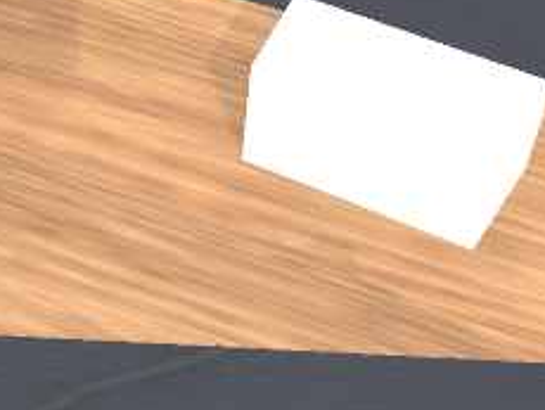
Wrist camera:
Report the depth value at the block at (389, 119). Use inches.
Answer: about 9.5 in
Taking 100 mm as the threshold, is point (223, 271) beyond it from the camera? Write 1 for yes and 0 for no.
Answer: 1
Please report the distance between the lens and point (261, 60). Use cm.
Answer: about 24.9 cm
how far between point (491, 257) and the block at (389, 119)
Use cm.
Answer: about 6.9 cm
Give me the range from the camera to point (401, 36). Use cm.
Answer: about 26.1 cm
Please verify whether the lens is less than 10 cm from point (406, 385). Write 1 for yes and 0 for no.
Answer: 0
